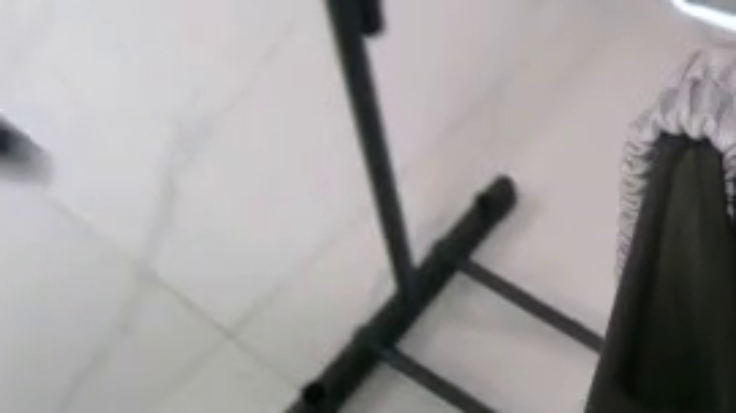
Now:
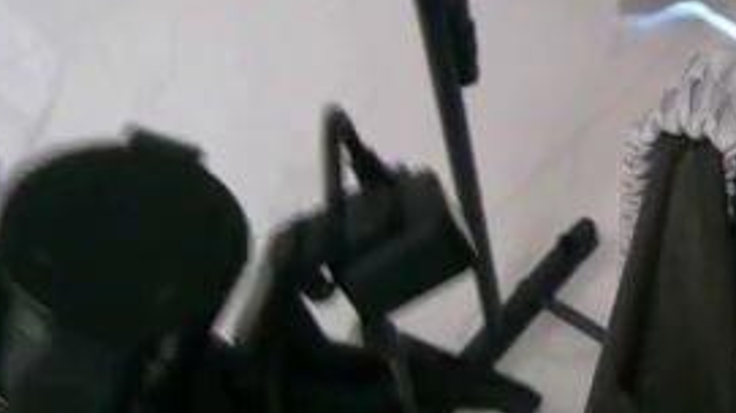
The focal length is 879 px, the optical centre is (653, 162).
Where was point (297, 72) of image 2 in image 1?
[186, 21]
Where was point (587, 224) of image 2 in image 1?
[505, 182]
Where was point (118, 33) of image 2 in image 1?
out of view
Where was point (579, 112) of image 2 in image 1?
[497, 64]
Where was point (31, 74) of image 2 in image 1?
out of view
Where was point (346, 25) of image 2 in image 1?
out of view
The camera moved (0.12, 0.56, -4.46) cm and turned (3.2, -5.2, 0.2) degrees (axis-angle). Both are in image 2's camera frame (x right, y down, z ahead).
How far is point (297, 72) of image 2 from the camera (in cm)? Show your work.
In image 1: (186, 21)
Lens distortion: small
Without the rotation = (186, 21) rotated by (-3.2, 5.2, -0.2) degrees = (286, 77)
Disparity in x = 286 - 297 = -11 px
Pixels from centre = 286 - 653 = -367 px
Depth = (focal length · move right - pixels from centre · move ahead) / disparity = (879 · 0.12 - (-367) · (-4.46)) / (-11) = (105.48 - 1636.82) / (-11) = -1531.34 / (-11) = 139.2 cm
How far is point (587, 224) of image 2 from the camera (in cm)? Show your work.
In image 1: (505, 182)
Lens distortion: small
Without the rotation = (505, 182) rotated by (-3.2, 5.2, -0.2) degrees = (586, 231)
Disparity in y = 231 - 224 = 7 px, too small to triangulate
Depth ≈ 119.3 cm
